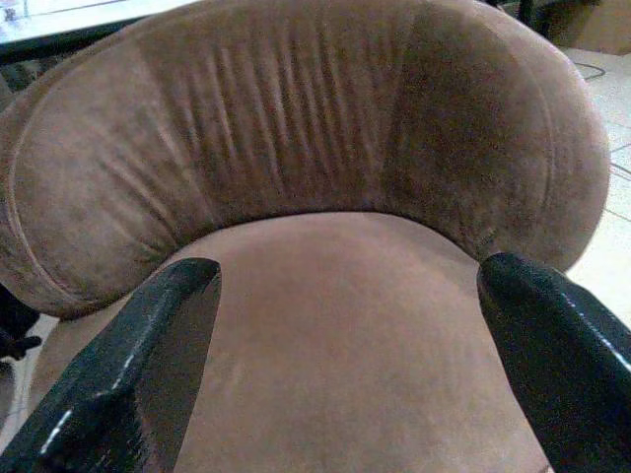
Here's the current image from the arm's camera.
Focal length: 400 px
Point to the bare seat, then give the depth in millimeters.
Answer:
<335, 345>, 482mm
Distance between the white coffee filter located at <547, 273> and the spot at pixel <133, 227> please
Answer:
I don't see a white coffee filter.
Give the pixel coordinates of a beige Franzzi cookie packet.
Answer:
This image doesn't seem to have a beige Franzzi cookie packet in it.
